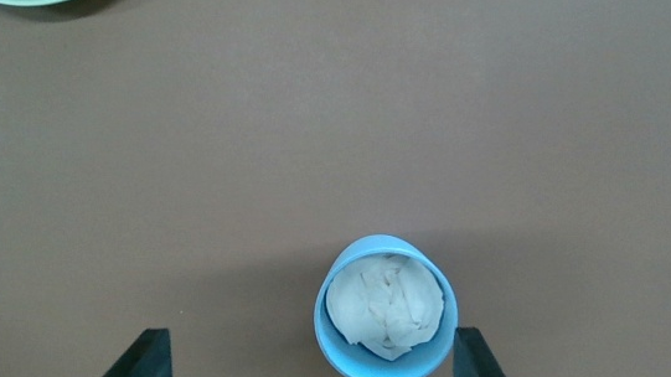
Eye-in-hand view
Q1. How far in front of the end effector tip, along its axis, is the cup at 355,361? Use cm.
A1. 11.0 centimetres

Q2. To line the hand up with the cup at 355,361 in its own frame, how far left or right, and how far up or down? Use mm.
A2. Right by 17 millimetres, down by 67 millimetres

